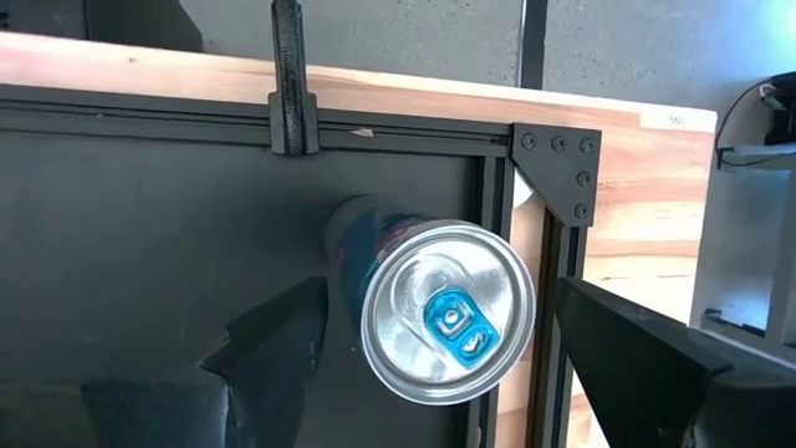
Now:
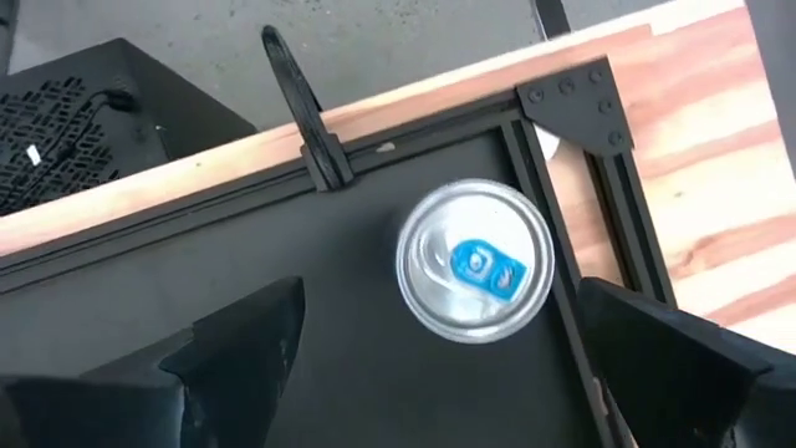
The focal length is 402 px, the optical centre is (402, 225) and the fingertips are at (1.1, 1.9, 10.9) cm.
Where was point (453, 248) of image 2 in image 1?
[432, 294]
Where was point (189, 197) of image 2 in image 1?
[107, 96]
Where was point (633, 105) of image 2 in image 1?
[602, 184]
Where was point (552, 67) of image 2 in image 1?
[551, 120]
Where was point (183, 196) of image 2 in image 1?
[99, 91]
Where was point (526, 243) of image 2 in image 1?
[506, 310]
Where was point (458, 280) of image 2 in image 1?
[424, 330]
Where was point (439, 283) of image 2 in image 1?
[403, 327]
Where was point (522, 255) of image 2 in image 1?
[497, 322]
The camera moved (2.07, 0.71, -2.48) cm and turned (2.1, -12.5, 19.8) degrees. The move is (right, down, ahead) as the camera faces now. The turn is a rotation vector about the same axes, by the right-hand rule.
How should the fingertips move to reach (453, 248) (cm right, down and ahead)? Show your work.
In image 1: (432, 294)
Lens distortion: small
Without the rotation = (432, 294) rotated by (-2.1, 12.5, -19.8) degrees = (548, 282)
Shift in x = 548 − 453 = 95 px
Pixels from centre = 548 − 402 = 146 px
Depth = (focal length × move right − pixels from centre × move ahead) / shift = (402 × 2.07 − 146 × (-2.48)) / 95 = (832.14 − (-362.08)) / 95 = 1194.22 / 95 = 12.6 cm
Right of the camera = (x − centre x) × depth / focal length = (453 − 402) × 12.6 / 402 = 1.6 cm
Down from the camera = (y − centre y) × depth / focal length = (248 − 225) × 12.6 / 402 = 0.7 cm
Offset = (right, down, depth) − fingertips = (1.6, 0.7, 12.6) − (1.1, 1.9, 10.9) = (0.5, -1.2, 1.7) cm
Between the fingers? no
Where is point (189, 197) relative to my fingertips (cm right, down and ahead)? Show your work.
In image 1: (107, 96)
Lens distortion: small, but the shift is too small to rely on once the turn is undone
Depth ≈ 23.6 cm
Right of the camera = (x − centre x) × depth / focal length = (189 − 402) × 23.6 / 402 = -12.5 cm
Down from the camera = (y − centre y) × depth / focal length = (197 − 225) × 23.6 / 402 = -1.6 cm
Offset = (right, down, depth) − fingertips = (-12.5, -1.6, 23.6) − (1.1, 1.9, 10.9) = (-13.6, -3.5, 12.7) cm
Between the fingers? no
